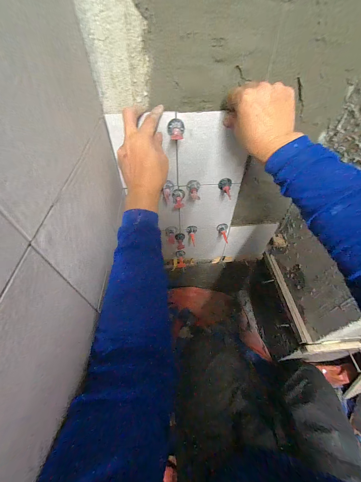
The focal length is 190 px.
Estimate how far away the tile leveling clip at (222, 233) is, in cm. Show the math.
Edge pixels: (226, 224), (226, 243)
Actual size ≈ 5.6 cm
Apparent size = 243 - 224 = 19 px
Depth = focal length · actual size / apparent size = 190 · 5.6 / 19 = 56.0 cm
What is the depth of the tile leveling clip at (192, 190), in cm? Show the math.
Edge pixels: (194, 180), (193, 200)
Actual size ≈ 4.7 cm
Apparent size = √((194 - 193)² + (200 - 180)²) = 20 px
Depth = focal length · actual size / apparent size = 190 · 4.7 / 20 = 44.6 cm
